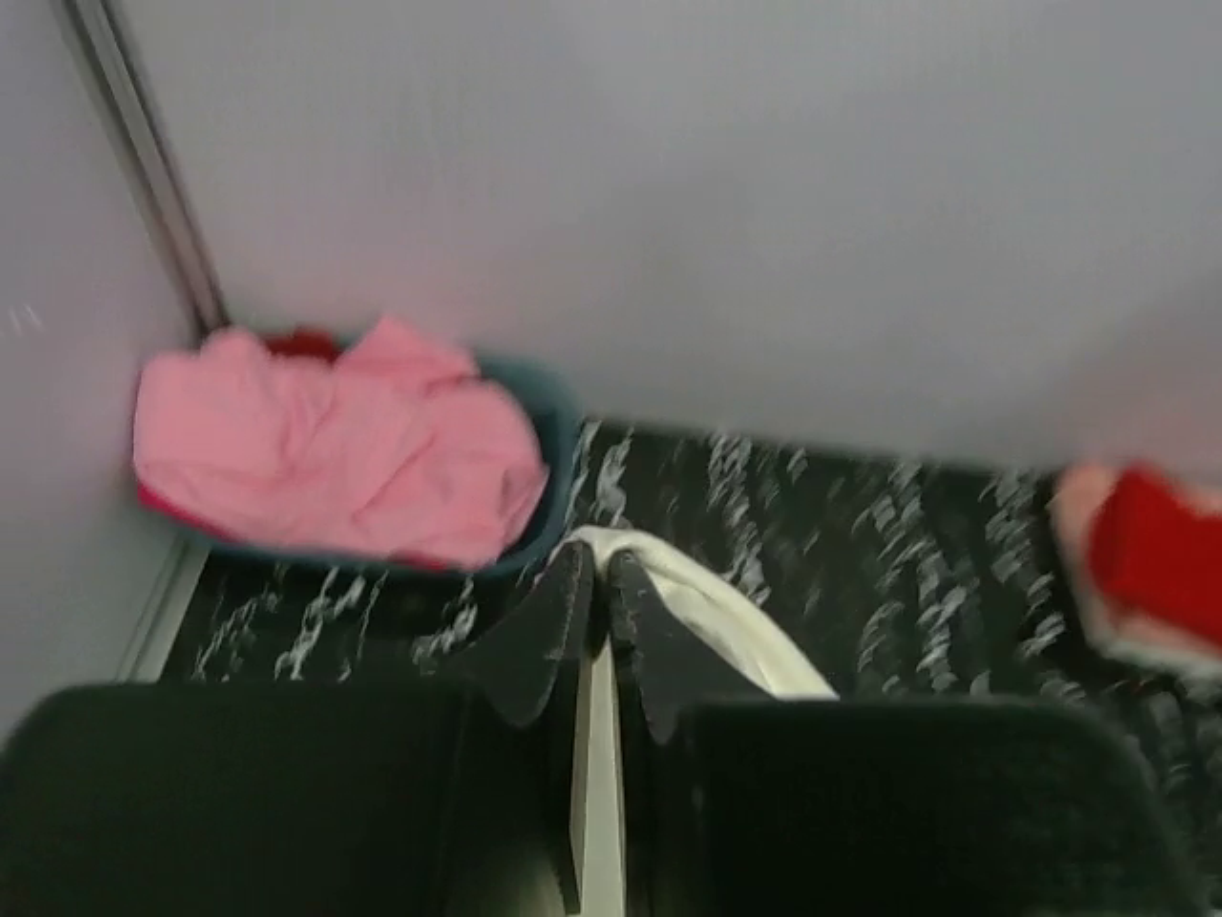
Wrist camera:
### Need to know how long the pink cloth at column 384, row 453 is before moving on.
I'd guess 327mm.

### Give the depth of the pink cloth at column 384, row 453 relative to the camera.
Its depth is about 629mm.

